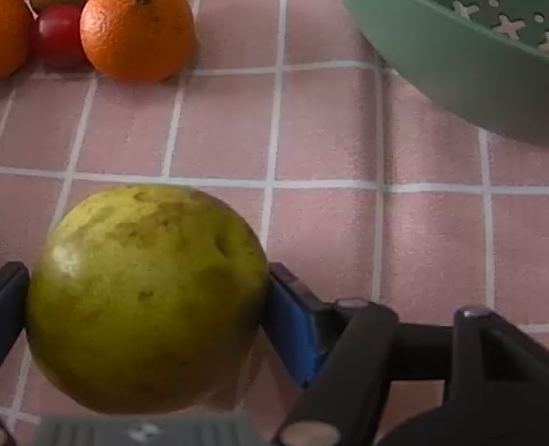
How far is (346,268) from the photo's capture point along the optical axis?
0.183 meters

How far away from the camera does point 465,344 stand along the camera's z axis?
8.7 cm

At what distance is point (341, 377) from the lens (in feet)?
0.257

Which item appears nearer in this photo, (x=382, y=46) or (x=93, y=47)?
(x=382, y=46)

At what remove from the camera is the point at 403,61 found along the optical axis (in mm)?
156

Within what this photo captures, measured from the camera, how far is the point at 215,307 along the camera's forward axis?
0.368 feet

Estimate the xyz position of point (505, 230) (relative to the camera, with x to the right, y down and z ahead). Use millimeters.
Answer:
(78, 5, 180)

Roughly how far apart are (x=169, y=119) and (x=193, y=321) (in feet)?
0.391

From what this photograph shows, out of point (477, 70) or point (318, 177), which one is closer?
point (477, 70)

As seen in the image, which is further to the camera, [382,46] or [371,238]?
[371,238]

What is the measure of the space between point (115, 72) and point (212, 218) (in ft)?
0.350

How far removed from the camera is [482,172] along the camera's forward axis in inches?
7.38

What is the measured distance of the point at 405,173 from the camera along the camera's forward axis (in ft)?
0.628

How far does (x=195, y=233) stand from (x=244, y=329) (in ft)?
0.076

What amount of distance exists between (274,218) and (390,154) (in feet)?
0.152

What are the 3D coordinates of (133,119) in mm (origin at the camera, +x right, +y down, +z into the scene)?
(-54, -40, 212)

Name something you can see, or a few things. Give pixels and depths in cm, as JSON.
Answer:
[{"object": "yellow-green blotchy guava", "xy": [146, 299], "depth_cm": 10.7}]

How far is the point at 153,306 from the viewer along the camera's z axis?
0.350 ft
